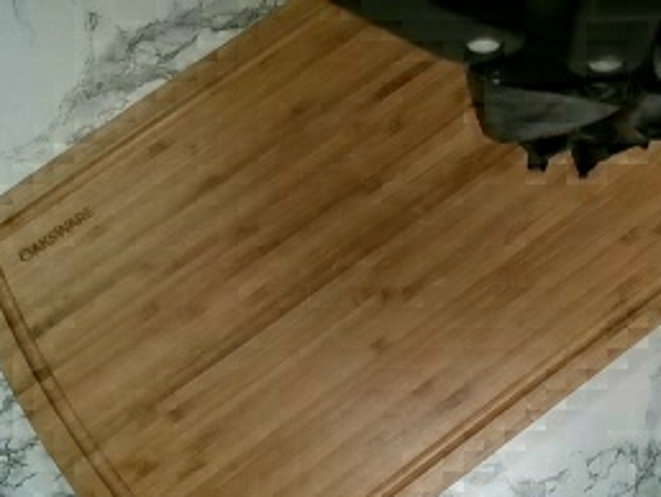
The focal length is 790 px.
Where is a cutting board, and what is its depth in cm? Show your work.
Pixel: (357, 334)
Edge pixels: (200, 64), (495, 448)
Size in pixels = √((495 - 200)² + (448 - 64)²) = 484 px
Physical size ≈ 29.2 cm
Depth = focal length · physical size / size in pixels = 790 · 29.2 / 484 = 47.7 cm
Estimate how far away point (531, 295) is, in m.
0.46
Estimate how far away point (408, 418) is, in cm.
44.9
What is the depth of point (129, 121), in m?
0.48
